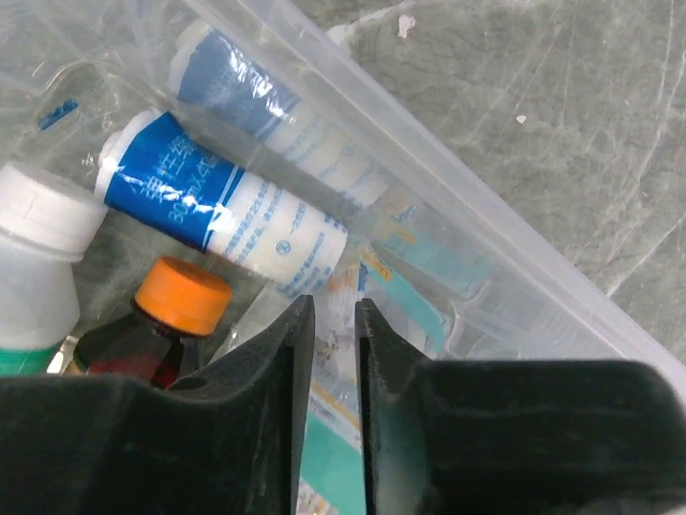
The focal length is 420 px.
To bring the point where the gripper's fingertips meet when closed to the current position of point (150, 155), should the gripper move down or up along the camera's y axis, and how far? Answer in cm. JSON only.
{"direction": "up", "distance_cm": 4.7}

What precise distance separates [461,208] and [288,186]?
0.09m

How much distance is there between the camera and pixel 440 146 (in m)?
0.20

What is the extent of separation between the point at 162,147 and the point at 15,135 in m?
0.06

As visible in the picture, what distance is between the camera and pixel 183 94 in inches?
6.05

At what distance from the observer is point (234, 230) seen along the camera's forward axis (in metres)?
0.14

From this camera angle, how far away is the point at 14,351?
0.12 m

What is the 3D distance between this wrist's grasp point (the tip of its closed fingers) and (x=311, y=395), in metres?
0.04

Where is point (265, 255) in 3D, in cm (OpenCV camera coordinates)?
(-2.9, 0.0, 14.4)

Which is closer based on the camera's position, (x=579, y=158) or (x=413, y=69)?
(x=413, y=69)

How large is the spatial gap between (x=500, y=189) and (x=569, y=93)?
0.212ft

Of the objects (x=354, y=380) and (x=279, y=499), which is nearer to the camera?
(x=279, y=499)

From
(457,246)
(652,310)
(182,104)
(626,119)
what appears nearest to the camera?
(182,104)

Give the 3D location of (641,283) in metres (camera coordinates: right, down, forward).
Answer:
(0.190, 0.019, 0.273)

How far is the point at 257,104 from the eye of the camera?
158 millimetres

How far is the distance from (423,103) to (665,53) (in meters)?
0.16

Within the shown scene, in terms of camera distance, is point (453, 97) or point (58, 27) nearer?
point (58, 27)

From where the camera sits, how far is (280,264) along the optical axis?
0.15 meters

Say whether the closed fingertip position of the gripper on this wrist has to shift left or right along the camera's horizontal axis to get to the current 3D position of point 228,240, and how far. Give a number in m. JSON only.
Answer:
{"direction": "left", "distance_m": 0.037}

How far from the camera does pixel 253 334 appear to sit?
0.18m

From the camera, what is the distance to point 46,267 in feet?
0.40

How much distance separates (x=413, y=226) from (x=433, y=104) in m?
0.06

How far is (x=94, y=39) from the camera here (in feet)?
0.47

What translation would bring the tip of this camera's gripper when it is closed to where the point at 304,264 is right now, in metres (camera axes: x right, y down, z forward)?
(-0.013, -0.013, 0.000)

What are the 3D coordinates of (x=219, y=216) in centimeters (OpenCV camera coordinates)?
(-4.2, -1.2, 13.4)

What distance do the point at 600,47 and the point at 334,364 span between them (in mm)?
215

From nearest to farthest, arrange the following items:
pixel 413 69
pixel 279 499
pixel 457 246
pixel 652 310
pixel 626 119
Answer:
pixel 279 499 → pixel 413 69 → pixel 457 246 → pixel 626 119 → pixel 652 310
